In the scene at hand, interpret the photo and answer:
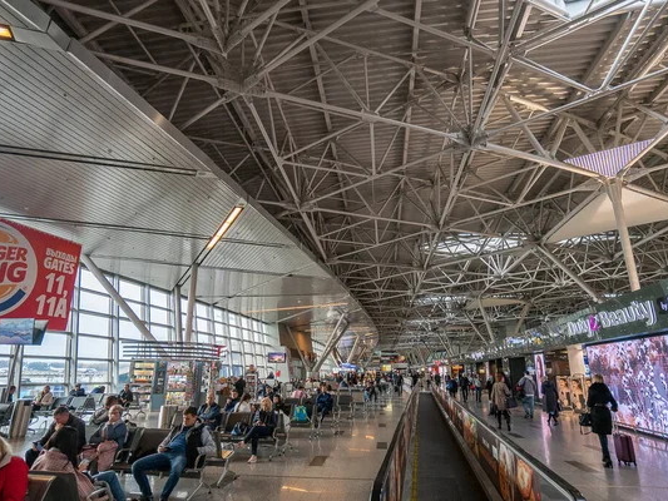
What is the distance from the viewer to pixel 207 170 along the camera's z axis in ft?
35.5

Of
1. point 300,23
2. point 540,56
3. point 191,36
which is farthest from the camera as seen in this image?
point 540,56

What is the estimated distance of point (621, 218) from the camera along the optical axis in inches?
557

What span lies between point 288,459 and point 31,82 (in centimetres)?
895

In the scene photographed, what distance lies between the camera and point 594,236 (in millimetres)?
28317

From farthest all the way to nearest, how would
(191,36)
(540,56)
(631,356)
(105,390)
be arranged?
(105,390), (631,356), (540,56), (191,36)

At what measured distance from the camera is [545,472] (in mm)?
4058

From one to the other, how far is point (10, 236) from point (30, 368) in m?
8.95

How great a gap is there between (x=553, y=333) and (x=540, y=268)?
12.9 m

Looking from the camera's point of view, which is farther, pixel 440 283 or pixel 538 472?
pixel 440 283

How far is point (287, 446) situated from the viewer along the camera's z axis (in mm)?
10831

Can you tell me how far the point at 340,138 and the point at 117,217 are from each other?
788 centimetres

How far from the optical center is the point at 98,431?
7.51 m

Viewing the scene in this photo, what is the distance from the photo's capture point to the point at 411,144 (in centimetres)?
1458

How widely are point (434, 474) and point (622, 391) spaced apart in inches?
329

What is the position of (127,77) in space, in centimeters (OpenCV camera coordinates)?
(-485, -408, 1003)

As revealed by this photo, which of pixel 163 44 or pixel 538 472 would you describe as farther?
pixel 163 44

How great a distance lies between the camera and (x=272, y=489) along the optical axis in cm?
686

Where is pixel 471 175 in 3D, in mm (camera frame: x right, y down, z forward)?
(5868, -3170, 17777)

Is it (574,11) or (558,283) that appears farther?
(558,283)

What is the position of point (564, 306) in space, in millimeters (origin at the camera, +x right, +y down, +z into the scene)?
(29625, 7163, 53380)

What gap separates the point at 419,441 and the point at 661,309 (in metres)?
9.00

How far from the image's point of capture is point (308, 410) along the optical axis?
45.9 ft
